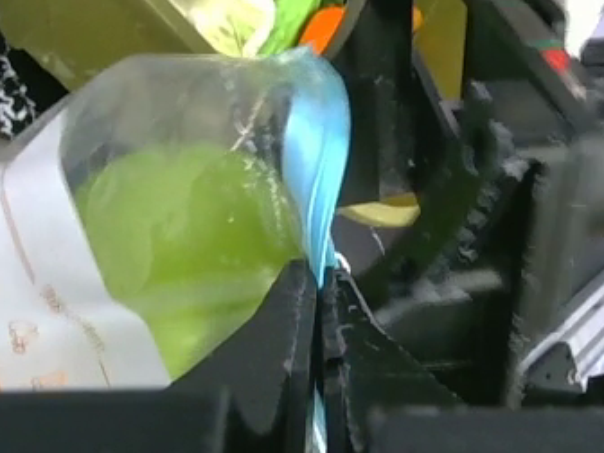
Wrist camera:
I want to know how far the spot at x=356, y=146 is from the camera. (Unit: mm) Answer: I'd estimate 244 mm.
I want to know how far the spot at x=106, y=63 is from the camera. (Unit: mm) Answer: I'd estimate 338 mm.
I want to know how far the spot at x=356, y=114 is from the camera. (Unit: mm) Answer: I'd estimate 236 mm.
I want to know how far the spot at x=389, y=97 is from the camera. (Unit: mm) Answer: I'd estimate 235 mm.
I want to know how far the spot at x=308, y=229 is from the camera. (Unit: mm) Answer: I'd estimate 136 mm.
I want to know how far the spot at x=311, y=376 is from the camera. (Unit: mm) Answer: I'd estimate 97 mm.
